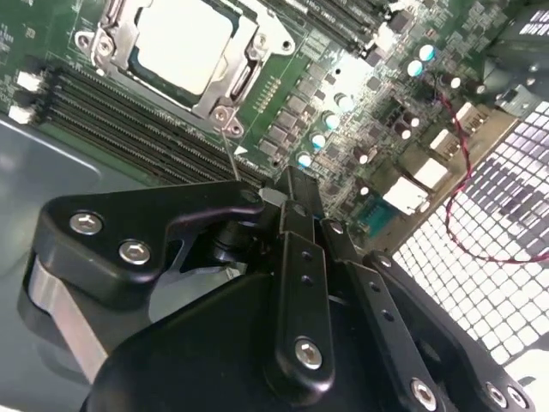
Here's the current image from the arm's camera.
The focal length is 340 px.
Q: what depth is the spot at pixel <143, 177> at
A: 0.225 metres.
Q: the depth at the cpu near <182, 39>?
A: 0.178 metres.
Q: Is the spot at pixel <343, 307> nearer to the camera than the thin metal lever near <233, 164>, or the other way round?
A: The spot at pixel <343, 307>.
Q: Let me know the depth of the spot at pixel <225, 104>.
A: 0.200 metres.
